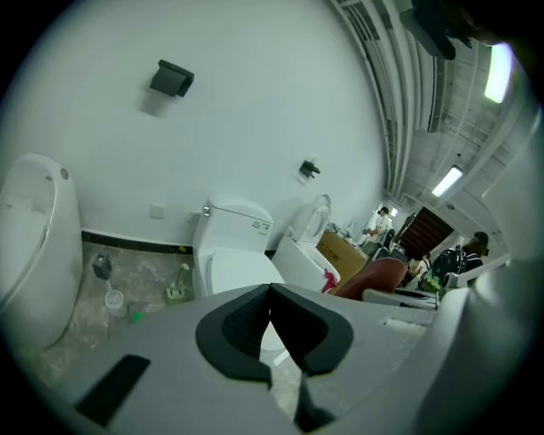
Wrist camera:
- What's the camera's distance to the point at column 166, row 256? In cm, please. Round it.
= 79
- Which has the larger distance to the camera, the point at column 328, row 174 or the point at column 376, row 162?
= point at column 376, row 162
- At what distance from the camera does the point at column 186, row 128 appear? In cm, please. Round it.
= 53
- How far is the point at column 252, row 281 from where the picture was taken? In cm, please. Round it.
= 50
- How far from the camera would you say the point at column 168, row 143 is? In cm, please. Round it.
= 52
